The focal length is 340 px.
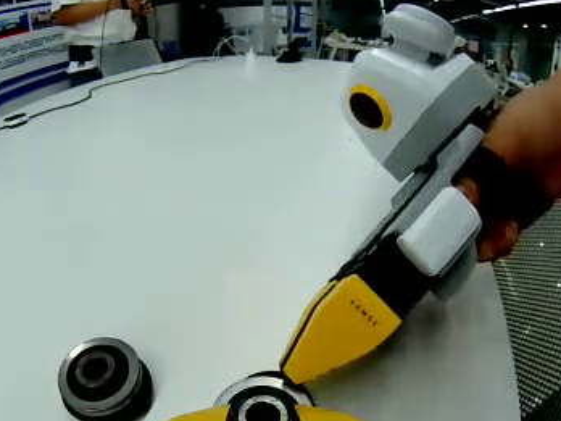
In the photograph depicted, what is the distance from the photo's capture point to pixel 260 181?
327 mm

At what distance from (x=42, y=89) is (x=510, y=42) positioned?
23.323ft

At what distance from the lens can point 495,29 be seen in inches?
194.78

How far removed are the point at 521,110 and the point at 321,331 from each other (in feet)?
0.486

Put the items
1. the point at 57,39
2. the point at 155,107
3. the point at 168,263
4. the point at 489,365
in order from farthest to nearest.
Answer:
the point at 57,39 > the point at 155,107 > the point at 168,263 > the point at 489,365

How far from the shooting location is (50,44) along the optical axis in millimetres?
1882

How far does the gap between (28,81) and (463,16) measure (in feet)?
21.956

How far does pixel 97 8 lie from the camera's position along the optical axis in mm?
1142

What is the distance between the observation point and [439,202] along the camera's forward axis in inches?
4.62

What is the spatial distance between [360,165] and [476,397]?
0.278 meters

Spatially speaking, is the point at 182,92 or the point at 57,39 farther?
the point at 57,39

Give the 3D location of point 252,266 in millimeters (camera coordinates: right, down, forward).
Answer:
(-18, 36, 218)

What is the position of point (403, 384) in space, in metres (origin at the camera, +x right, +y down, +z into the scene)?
(0.062, 0.083, 0.144)

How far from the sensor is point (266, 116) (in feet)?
1.743

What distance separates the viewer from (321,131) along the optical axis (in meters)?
0.470

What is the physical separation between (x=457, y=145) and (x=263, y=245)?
0.485ft

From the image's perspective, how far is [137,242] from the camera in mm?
237

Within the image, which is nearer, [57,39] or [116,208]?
[116,208]

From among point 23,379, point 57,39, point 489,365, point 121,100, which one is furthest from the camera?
point 57,39

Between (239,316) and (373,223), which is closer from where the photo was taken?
(239,316)

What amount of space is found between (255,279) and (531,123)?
0.184 meters

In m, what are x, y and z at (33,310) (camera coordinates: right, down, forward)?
(-0.160, 0.060, 0.171)

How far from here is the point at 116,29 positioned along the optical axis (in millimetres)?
1297
